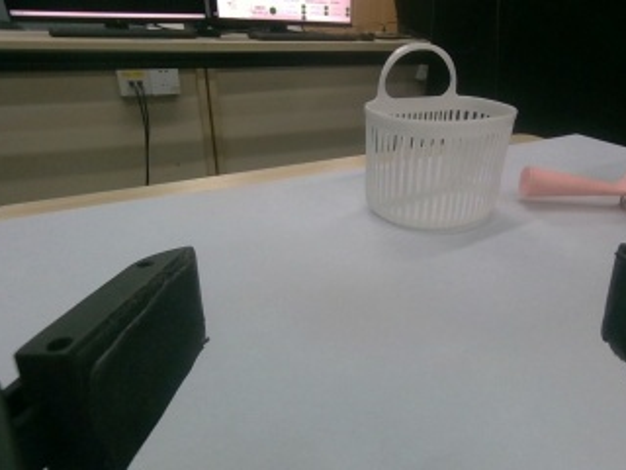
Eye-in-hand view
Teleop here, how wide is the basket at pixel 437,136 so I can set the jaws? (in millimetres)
About 117 mm.
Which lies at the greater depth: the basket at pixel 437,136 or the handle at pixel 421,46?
The handle.
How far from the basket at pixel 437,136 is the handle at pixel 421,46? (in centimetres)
About 10.5 cm.
